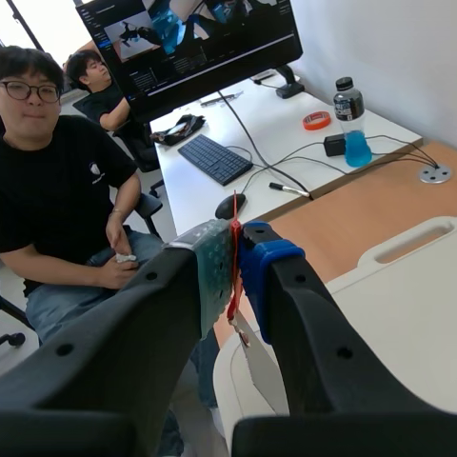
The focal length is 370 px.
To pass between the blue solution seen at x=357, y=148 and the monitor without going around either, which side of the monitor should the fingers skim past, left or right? right
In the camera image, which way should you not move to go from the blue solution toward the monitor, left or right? right
